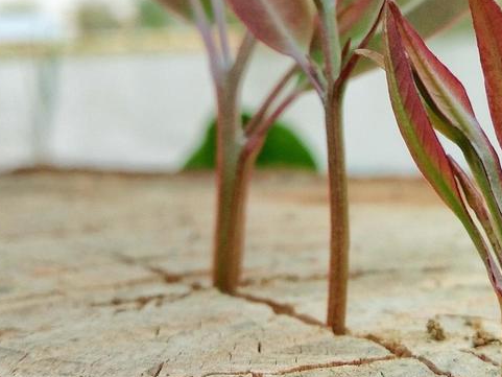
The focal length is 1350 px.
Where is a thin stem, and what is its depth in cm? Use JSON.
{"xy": [232, 173], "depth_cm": 22.5}
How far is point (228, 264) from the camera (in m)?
0.23
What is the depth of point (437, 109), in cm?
17.8
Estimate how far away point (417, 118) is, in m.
0.18
